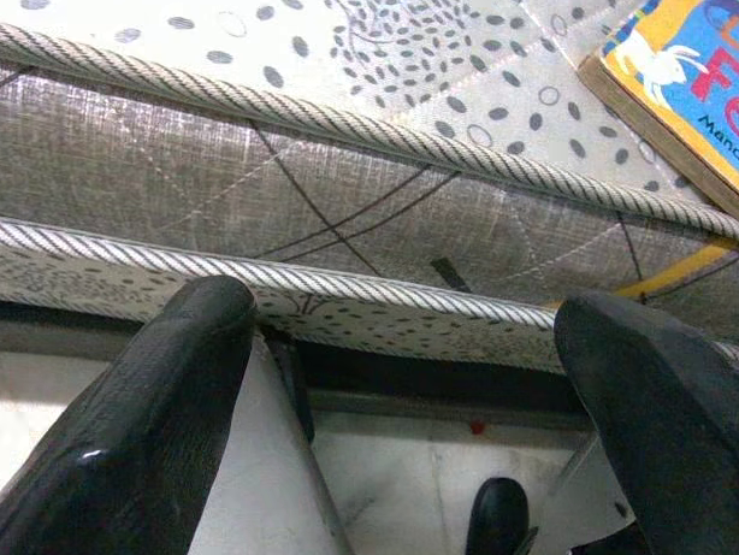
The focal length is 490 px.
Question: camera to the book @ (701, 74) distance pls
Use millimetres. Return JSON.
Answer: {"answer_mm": 230}

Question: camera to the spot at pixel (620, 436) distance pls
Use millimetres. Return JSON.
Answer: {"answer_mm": 79}

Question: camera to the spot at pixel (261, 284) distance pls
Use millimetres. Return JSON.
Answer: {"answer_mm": 210}

